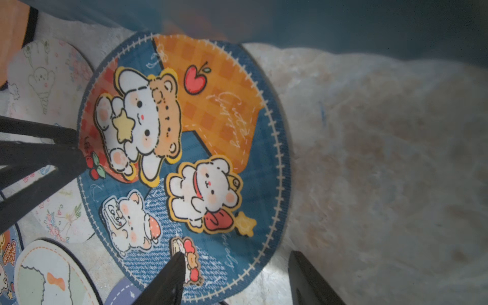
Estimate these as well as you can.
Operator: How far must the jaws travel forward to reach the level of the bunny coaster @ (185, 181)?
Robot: 0.038 metres
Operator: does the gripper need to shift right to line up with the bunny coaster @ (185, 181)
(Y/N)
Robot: N
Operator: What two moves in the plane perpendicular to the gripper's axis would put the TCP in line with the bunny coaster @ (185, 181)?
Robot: left 0.037 metres; up 0.022 metres
